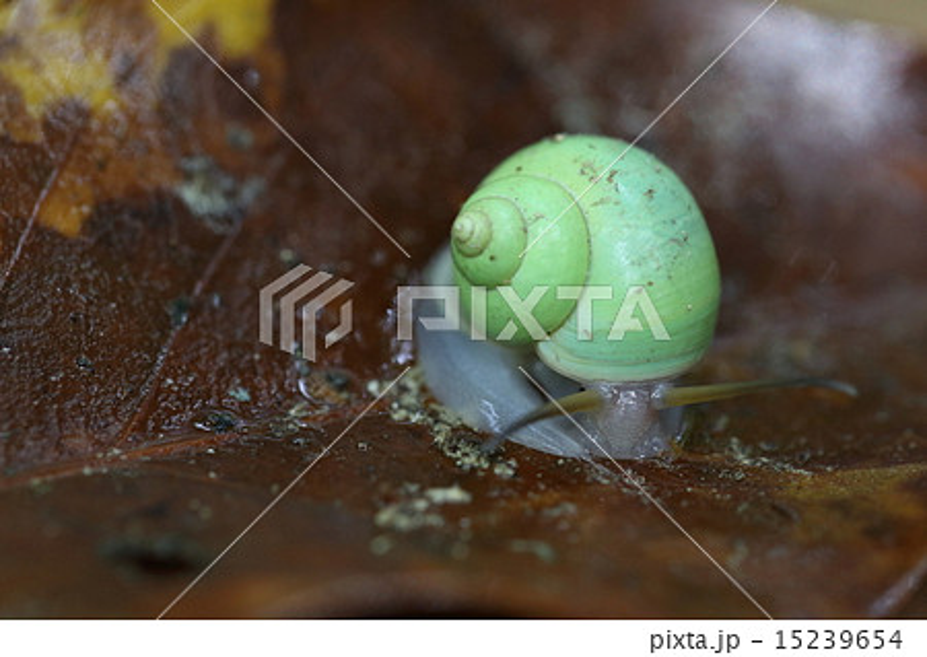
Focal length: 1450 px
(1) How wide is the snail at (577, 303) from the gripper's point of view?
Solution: Roughly 0.8 inches.
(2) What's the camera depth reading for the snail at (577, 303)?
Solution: Roughly 3.6 inches.
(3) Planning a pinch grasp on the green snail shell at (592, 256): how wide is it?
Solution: Roughly 0.7 inches.
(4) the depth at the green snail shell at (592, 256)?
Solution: Roughly 3.6 inches.
